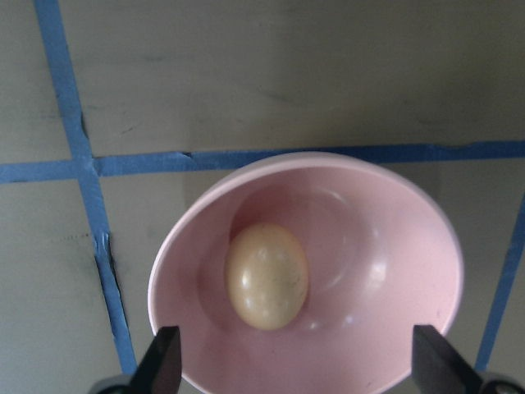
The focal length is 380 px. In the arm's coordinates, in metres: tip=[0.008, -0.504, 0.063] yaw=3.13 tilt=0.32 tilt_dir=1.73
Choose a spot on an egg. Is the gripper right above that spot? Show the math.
Egg: at (267, 264)
Spot straight below the gripper: (287, 298)
Gap right in the picture ≈ -0.010 m
Gap up in the picture ≈ 0.016 m
Picture right, in the arm's axes = (cos(yaw), sin(yaw)) = (cos(3.13), sin(3.13)) = (-1.000, 0.012)
Picture up, in the arm's axes = (-sin(yaw), cos(yaw)) = (-0.012, -1.000)
Move = gap right × picture right + gap up × picture up = -0.010 × (-1.000, 0.012) + 0.016 × (-0.012, -1.000) = (0.010, -0.016) m
Target = tip + move = (0.008, -0.504) + (0.010, -0.016) = (0.018, -0.520) m
Length of the move = √(0.010² + (-0.016)²) = 0.019 m
Lined up (within 0.02 m)? 0.019 < 0.02, so yes
